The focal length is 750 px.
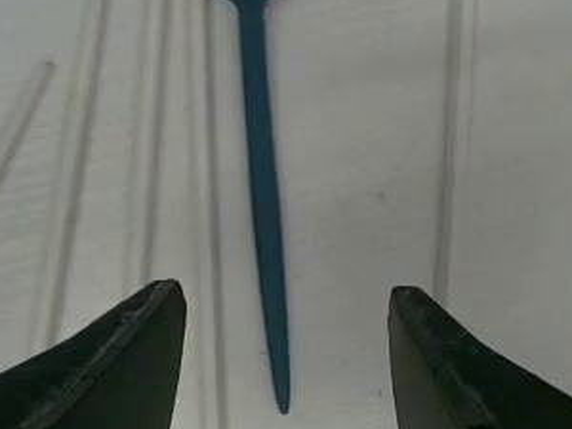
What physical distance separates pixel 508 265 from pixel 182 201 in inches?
4.25

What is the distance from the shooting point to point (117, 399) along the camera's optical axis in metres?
0.10

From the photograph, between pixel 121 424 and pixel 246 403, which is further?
pixel 246 403

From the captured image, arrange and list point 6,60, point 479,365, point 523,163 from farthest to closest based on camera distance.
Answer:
point 523,163 > point 6,60 > point 479,365

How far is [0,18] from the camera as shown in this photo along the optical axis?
7.86 inches

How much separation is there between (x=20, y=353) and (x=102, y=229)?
0.05 m

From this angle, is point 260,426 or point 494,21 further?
point 260,426

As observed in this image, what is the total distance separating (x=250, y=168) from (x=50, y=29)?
6.7 cm

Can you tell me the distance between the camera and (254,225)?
22.7cm

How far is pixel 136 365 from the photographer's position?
0.367ft

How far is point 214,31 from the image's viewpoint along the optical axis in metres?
0.21

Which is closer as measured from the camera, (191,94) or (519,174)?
(191,94)

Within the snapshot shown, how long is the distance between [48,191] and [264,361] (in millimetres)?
85

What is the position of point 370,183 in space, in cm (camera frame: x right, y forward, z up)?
(2.6, 22.8, 0.9)

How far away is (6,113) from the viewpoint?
207 mm

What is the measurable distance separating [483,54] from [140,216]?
0.11 m

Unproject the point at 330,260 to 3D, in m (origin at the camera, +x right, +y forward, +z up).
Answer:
(0.014, 0.234, -0.014)

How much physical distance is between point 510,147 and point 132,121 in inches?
4.52

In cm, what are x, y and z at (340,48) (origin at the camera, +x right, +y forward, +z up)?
(1.6, 21.4, 4.8)

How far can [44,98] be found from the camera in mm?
207

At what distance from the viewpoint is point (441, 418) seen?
0.296 ft

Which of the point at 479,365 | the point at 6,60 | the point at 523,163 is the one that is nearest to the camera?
the point at 479,365

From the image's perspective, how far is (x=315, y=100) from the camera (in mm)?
218
